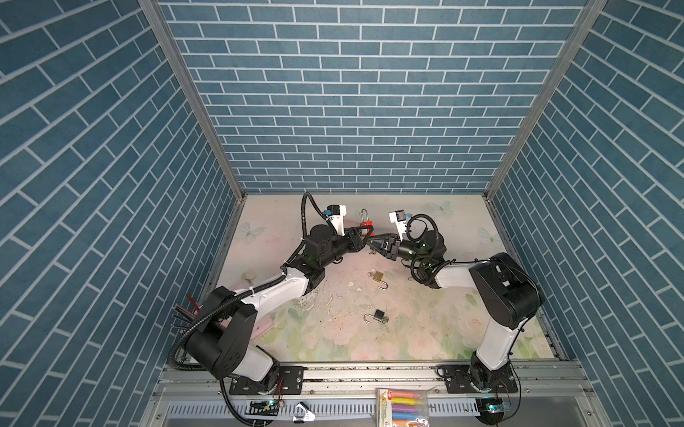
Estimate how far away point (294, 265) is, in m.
0.65
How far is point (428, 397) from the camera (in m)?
0.72
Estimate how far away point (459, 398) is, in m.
0.73
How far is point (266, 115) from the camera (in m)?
0.97
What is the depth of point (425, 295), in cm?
92.5
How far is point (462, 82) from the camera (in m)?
0.88
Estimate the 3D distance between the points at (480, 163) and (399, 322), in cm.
75.9
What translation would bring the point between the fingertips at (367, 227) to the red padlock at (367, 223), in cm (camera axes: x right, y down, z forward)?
-0.1, -1.2, -2.2
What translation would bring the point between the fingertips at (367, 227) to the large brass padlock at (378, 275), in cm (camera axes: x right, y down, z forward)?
4.5, 18.1, 14.5
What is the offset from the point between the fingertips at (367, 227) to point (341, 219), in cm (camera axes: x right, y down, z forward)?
-7.9, -2.6, -7.0
